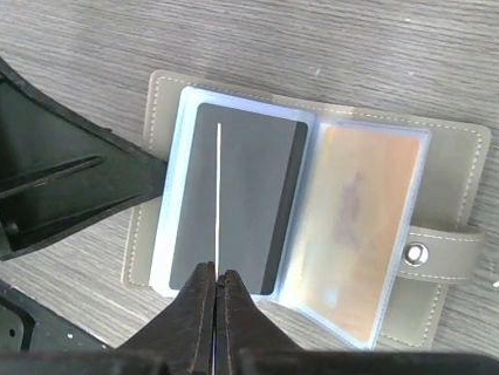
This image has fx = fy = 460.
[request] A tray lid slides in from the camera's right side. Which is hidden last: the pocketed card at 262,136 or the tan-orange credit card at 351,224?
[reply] the pocketed card
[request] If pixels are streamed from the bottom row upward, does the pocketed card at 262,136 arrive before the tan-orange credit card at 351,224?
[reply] no
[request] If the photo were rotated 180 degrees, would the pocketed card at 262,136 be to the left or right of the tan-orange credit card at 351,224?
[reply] right
